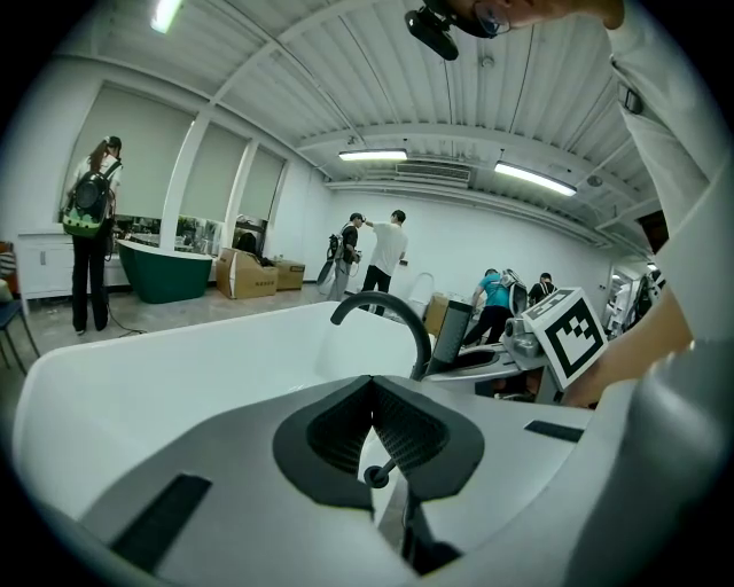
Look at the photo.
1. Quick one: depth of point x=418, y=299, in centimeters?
287.7
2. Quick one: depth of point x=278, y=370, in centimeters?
75.9
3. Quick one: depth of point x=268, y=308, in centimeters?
211.1
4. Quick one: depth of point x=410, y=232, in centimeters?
333.9
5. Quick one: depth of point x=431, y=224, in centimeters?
316.6
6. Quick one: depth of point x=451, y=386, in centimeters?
14.5
